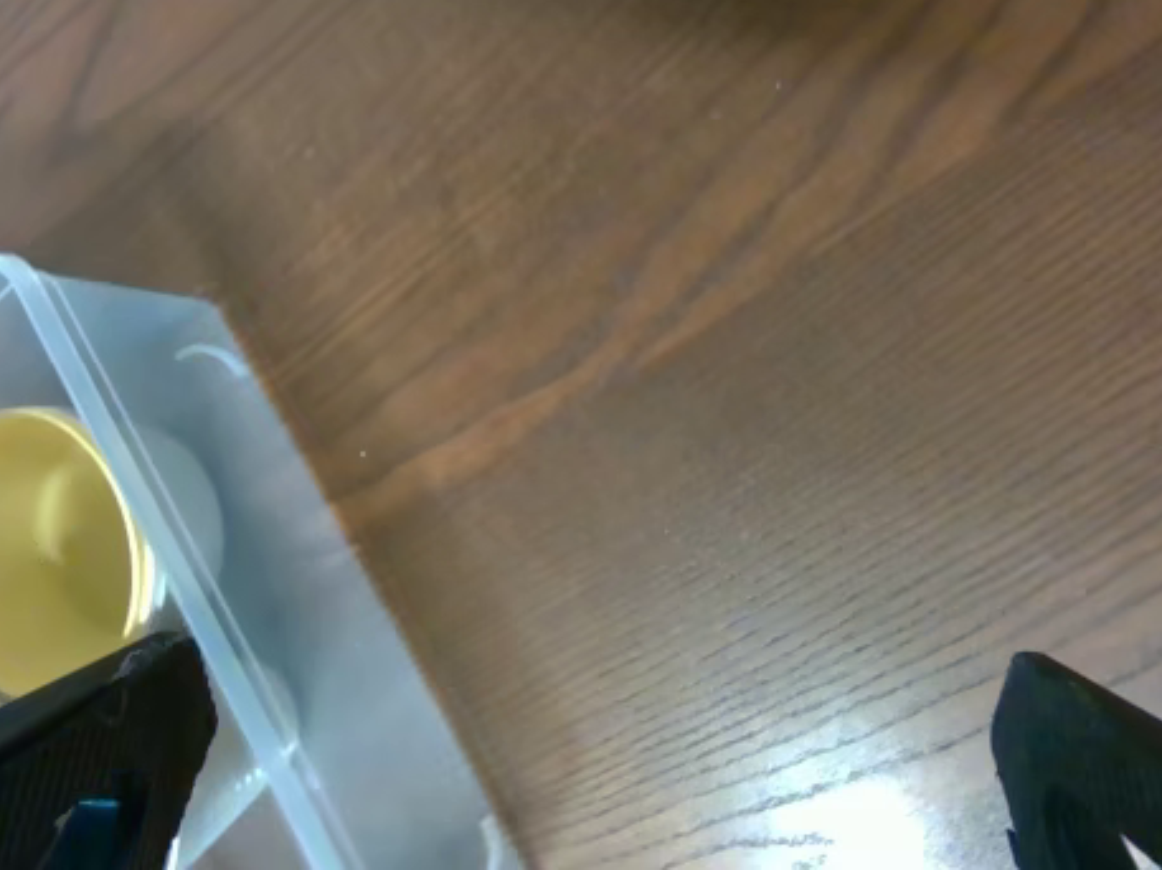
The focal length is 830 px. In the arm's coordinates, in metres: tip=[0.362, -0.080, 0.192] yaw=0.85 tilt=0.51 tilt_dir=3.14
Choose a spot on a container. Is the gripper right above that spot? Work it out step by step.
Container: pixel (270, 554)
Going straight down, the gripper lands at: (793, 484)
Gap right in the image ≈ -0.225 m
Gap up in the image ≈ -0.045 m
Image right, in the arm's axes = (cos(yaw), sin(yaw)) = (cos(0.85), sin(0.85)) = (0.660, 0.751)
Image up, in the arm's axes = (-sin(yaw), cos(yaw)) = (-0.751, 0.660)
Move = gap right × image right + gap up × image up = -0.225 × (0.660, 0.751) + (-0.045) × (-0.751, 0.660) = (-0.115, -0.199) m
Goal = tip + move = (0.362, -0.080) + (-0.115, -0.199) = (0.247, -0.279) m
Distance to move = √((-0.115)² + (-0.199)²) = 0.230 m
Lined up (within 0.02 m)? 0.230 ≥ 0.02, so no
